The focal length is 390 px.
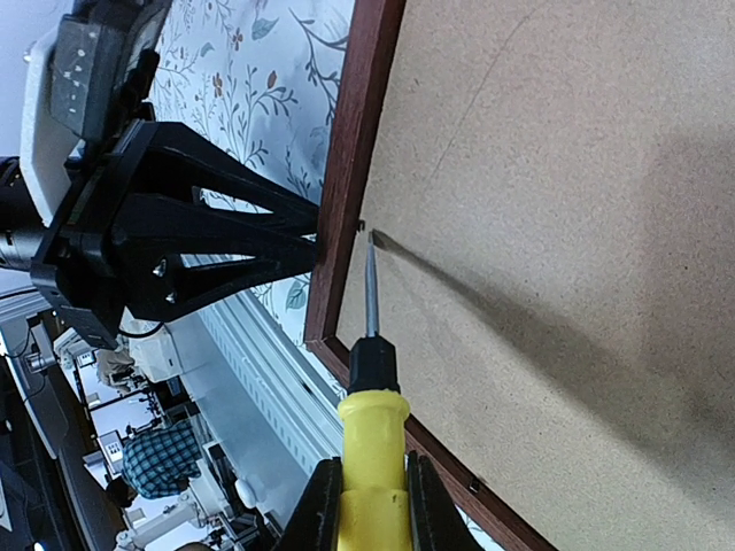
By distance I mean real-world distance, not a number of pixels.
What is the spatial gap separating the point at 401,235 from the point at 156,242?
8.6 cm

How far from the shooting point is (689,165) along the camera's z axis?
0.201 ft

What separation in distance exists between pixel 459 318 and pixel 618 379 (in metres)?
0.054

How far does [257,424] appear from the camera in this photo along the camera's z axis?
14.87 inches

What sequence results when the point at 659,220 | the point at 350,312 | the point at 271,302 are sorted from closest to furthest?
the point at 659,220 < the point at 350,312 < the point at 271,302

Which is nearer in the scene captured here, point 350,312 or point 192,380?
point 350,312

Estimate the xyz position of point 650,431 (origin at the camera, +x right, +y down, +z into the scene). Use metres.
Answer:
(0.076, 0.042, 0.081)

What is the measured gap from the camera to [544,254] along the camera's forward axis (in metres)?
0.096

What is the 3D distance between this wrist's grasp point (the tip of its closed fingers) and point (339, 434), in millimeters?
158

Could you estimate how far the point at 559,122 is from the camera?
8.2cm

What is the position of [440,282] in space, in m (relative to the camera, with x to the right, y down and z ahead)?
(0.023, 0.003, 0.127)

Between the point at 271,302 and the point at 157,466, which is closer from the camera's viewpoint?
the point at 271,302

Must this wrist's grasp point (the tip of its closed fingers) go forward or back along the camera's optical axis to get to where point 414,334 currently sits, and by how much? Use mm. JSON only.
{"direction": "forward", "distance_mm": 50}

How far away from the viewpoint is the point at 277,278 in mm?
163

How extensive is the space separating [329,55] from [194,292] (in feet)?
0.384

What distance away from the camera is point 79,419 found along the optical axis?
3.197 m

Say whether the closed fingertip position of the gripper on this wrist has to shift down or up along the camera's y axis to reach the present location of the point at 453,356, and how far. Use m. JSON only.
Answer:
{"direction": "up", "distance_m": 0.024}

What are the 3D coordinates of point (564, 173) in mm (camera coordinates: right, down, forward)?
(48, -24, 85)

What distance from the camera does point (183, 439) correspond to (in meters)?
2.301

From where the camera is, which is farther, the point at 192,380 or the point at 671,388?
the point at 192,380

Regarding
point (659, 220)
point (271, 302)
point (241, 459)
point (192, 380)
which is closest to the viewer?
point (659, 220)

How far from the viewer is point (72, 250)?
111mm

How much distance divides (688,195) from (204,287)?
172mm

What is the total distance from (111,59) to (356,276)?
0.120 m

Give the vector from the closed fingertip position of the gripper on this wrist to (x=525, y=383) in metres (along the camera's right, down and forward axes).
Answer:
(0.047, -0.018, 0.018)

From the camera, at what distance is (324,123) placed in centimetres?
16.3

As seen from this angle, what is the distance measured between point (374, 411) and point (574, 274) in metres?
0.061
